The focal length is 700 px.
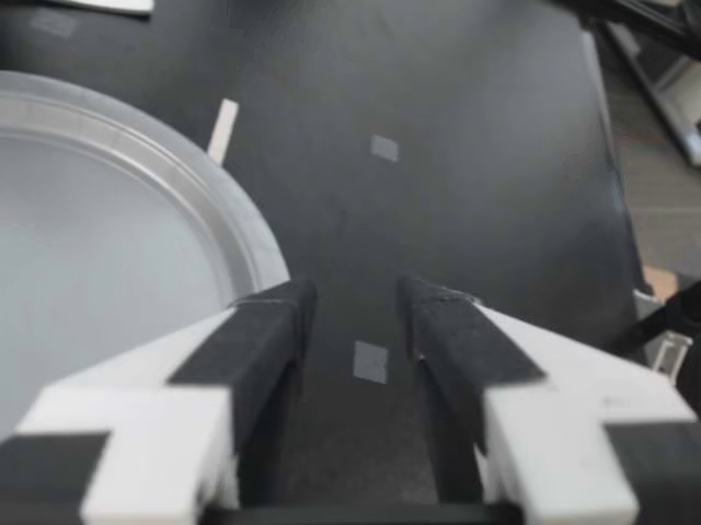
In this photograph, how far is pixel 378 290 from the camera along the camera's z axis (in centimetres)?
40.6

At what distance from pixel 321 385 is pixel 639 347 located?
0.237 m

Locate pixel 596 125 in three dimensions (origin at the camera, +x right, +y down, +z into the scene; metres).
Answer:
(0.196, -0.117, 0.610)

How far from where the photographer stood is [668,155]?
223.8cm

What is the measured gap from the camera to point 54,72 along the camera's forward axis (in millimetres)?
396

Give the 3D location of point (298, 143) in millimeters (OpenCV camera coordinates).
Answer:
(-47, -73, 446)

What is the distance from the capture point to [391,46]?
1.795 feet

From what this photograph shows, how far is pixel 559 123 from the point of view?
587mm

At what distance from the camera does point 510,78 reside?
1.952 feet

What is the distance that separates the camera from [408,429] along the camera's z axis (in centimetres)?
36.3

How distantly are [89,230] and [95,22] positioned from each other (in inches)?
6.24

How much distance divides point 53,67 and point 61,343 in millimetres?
176

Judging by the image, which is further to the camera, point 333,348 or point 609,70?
point 609,70

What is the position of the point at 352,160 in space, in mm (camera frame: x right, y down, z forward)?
(-13, -65, 458)

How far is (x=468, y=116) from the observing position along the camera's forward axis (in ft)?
1.768

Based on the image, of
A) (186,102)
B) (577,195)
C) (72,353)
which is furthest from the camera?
(577,195)

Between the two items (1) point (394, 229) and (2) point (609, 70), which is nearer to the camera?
(1) point (394, 229)

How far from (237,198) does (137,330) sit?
93mm

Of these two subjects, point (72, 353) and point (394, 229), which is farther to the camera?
point (394, 229)

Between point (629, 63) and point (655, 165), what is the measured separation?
1.559 feet

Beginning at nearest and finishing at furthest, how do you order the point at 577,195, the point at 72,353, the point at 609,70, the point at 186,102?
the point at 72,353, the point at 186,102, the point at 577,195, the point at 609,70

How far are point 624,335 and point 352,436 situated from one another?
224 mm

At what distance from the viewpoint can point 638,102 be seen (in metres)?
2.358
